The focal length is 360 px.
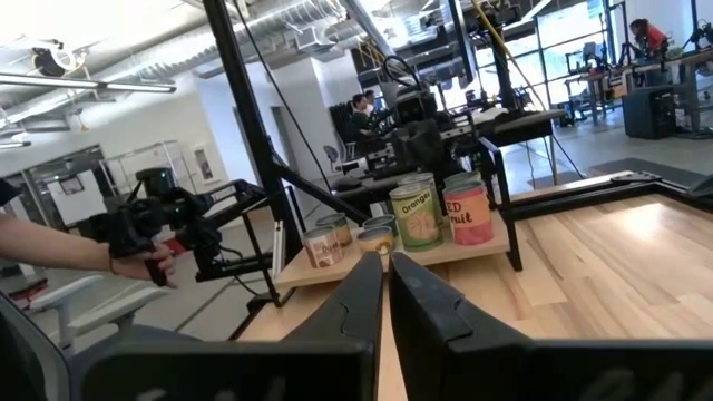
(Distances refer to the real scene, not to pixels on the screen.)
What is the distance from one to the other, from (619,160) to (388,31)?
10.788 feet

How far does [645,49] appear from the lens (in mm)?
4620

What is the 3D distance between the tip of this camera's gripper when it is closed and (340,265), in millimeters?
525

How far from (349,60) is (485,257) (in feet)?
18.05

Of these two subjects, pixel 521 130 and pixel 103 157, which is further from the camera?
pixel 103 157

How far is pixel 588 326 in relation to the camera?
37.8 centimetres

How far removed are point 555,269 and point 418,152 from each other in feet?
0.84

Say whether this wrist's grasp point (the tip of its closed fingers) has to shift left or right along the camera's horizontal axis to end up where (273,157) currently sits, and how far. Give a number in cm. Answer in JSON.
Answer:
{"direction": "left", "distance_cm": 18.0}

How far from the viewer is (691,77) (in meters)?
4.20

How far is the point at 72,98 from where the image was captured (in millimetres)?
5052

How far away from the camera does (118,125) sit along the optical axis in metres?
5.27

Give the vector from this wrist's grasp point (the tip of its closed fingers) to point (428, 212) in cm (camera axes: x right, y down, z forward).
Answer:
(10.8, -0.6, 46.2)

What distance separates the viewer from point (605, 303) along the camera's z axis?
40.7cm

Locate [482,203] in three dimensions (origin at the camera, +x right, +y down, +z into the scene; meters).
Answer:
(0.195, -0.001, 0.542)

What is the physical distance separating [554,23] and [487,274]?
560.5 cm

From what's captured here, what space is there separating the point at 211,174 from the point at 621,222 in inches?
220.62

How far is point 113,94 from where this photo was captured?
17.163ft

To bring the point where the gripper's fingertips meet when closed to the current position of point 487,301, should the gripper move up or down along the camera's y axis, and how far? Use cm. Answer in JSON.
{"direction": "down", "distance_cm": 11.0}

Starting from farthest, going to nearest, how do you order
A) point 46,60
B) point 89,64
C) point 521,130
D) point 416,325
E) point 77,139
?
point 77,139 → point 89,64 → point 46,60 → point 521,130 → point 416,325

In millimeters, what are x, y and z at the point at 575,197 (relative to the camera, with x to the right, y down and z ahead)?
(441, -13, 713)

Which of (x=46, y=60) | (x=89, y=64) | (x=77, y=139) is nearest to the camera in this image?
(x=46, y=60)

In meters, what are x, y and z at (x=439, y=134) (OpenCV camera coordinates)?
(0.135, -0.109, 0.564)

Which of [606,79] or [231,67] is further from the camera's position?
[606,79]

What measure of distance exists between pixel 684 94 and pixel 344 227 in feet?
18.02

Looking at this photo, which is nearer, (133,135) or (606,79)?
(606,79)

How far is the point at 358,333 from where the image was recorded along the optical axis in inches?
2.38

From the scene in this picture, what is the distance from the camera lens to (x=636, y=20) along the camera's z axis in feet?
15.17
